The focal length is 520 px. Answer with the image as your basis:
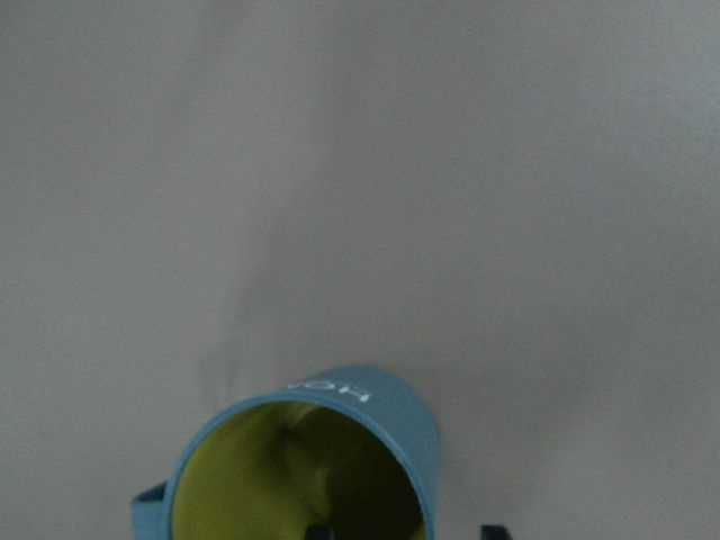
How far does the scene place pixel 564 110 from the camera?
0.238 metres

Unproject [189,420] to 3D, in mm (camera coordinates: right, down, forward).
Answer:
(-87, 77, 264)

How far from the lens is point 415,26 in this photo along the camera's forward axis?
0.834ft

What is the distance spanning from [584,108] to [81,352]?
0.281 meters

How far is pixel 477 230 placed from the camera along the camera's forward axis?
242 mm

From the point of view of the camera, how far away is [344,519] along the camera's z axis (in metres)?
0.225

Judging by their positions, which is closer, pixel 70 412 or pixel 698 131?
pixel 698 131

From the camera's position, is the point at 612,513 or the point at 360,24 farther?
the point at 360,24

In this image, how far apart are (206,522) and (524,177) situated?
190 millimetres

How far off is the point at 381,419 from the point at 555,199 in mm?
134

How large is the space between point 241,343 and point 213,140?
10.7cm

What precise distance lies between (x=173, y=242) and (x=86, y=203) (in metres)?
0.058

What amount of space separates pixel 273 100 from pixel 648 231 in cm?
18.8

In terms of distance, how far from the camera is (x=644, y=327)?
225 millimetres

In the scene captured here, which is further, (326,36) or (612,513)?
(326,36)

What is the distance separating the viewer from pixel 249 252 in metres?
0.264

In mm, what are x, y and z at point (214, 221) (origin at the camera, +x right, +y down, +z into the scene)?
(-76, -24, 269)

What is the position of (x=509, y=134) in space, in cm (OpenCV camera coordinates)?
(6.9, -6.2, 24.2)

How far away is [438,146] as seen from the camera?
0.248 meters

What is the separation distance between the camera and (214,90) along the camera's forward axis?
0.898 feet

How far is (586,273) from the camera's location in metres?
0.231
